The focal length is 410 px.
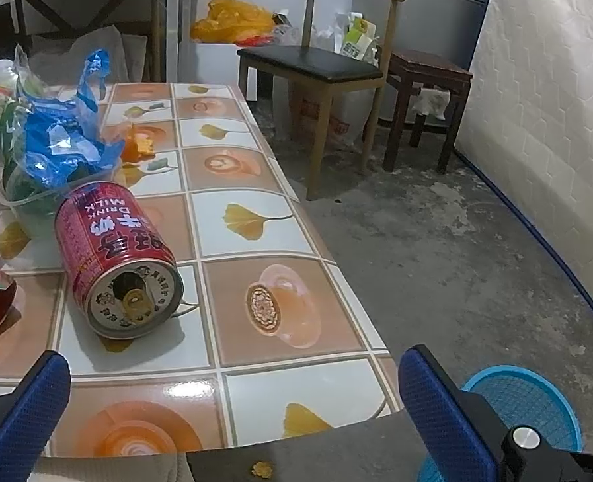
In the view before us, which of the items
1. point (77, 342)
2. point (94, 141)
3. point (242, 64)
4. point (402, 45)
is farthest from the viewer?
point (402, 45)

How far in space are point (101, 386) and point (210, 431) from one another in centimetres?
6.6

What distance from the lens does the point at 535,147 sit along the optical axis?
1.34m

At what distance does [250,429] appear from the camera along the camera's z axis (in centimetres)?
20.1

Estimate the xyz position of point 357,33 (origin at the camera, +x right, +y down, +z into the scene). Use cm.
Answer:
(33.6, -103.1, 184.1)

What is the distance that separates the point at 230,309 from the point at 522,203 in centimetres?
151.1

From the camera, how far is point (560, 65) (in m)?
1.18

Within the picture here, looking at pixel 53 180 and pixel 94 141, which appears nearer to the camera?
pixel 53 180

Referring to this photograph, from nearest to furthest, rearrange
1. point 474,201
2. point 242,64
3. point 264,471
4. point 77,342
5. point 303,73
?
point 77,342 < point 264,471 < point 303,73 < point 242,64 < point 474,201

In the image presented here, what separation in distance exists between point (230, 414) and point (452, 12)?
2068mm

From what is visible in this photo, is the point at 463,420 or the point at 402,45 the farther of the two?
the point at 402,45

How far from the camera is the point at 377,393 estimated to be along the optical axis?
23.2cm

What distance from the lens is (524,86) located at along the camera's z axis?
137.9 centimetres

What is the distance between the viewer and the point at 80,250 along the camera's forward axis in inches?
7.94

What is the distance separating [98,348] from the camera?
0.22 m

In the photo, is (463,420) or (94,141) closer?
(463,420)

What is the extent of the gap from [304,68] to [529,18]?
1.05 m

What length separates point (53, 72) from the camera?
1229 millimetres

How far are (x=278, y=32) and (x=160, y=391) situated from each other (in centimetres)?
208.2

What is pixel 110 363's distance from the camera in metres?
0.21

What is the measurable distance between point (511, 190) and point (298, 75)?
0.98 metres

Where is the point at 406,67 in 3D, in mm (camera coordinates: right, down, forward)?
(411, -612, 1327)

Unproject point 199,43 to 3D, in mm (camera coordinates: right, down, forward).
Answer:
(-423, -921, 1690)
